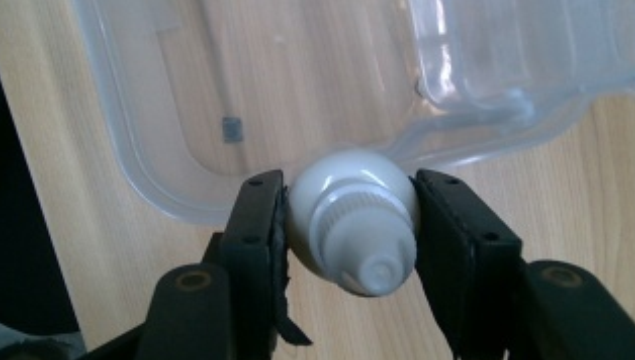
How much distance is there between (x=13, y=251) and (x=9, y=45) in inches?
6.04

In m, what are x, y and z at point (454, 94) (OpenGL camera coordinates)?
(0.085, 0.053, -0.273)

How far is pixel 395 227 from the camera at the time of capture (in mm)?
80

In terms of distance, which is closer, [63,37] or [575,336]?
[575,336]

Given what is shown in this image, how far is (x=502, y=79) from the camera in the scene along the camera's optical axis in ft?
0.905

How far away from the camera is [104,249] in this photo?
25.6 centimetres

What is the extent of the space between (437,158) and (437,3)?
9.5 centimetres

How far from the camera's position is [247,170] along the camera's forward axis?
26.1 cm

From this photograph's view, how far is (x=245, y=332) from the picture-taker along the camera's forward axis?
0.077 m

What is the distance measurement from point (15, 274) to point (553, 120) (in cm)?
38.9

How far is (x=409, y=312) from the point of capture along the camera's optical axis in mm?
286

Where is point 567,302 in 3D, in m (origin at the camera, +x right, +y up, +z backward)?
(0.036, -0.018, -0.063)

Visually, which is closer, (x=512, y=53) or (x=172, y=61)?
(x=172, y=61)

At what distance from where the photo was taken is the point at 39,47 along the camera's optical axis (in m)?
0.238

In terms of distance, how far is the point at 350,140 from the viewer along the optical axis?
0.877 ft

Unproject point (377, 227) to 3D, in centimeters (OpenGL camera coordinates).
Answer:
(1.1, -0.9, -8.0)

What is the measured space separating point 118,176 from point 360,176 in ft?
0.660

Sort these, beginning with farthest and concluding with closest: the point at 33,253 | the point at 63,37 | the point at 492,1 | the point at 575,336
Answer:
the point at 33,253 → the point at 492,1 → the point at 63,37 → the point at 575,336

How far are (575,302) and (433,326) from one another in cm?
24.2

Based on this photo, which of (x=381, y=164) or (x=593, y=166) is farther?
(x=593, y=166)

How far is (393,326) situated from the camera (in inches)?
11.24

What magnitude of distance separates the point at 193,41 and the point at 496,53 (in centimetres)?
18.4

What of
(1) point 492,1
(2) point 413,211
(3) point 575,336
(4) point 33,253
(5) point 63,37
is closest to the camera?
(3) point 575,336
